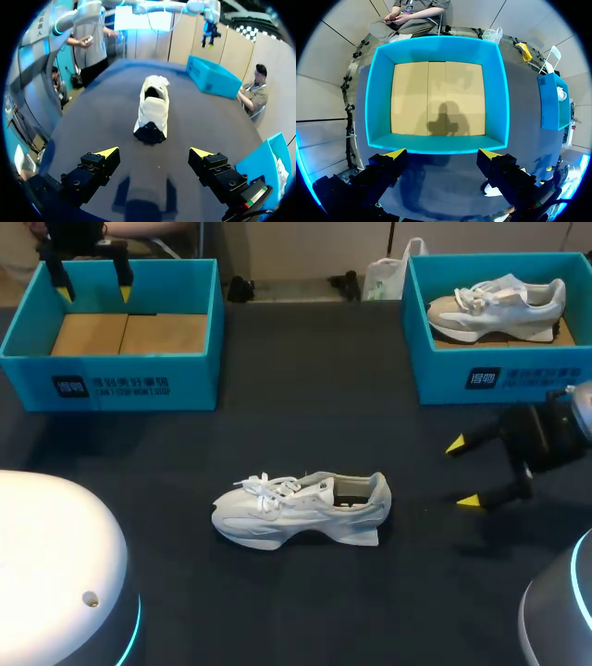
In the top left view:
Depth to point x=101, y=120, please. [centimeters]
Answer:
28.9 centimeters from the camera.
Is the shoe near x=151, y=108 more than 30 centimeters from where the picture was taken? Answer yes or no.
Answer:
No.
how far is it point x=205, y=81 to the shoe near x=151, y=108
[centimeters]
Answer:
It comes to 41.0 centimeters.
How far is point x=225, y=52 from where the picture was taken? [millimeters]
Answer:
1562 millimeters or so.
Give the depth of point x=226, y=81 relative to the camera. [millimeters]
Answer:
It's roughly 422 millimeters from the lens.
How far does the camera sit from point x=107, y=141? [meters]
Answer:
The depth is 0.238 meters.
